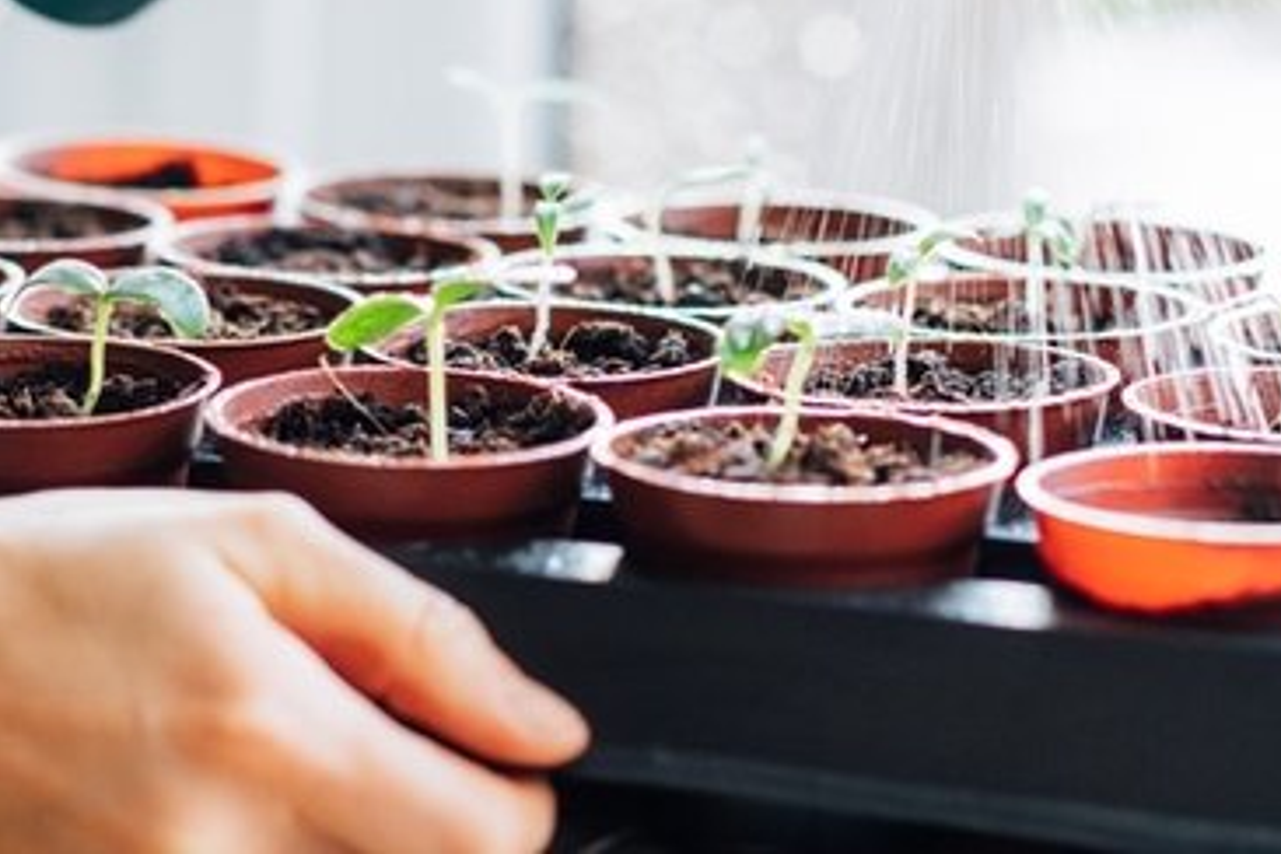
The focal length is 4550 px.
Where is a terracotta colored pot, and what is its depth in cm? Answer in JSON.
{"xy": [810, 512], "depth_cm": 94.6}
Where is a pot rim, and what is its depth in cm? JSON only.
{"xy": [813, 491], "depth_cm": 95.3}
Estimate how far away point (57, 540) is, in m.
0.926
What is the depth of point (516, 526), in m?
0.994
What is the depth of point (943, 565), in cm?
96.1
